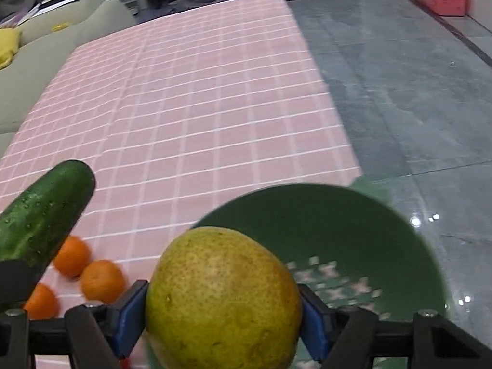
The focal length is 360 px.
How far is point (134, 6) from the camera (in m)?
2.480
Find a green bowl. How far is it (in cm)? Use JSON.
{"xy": [363, 227], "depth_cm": 25.9}
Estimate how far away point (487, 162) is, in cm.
80.9
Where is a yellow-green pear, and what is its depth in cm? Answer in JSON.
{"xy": [223, 304], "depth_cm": 10.0}
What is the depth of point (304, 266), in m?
0.308
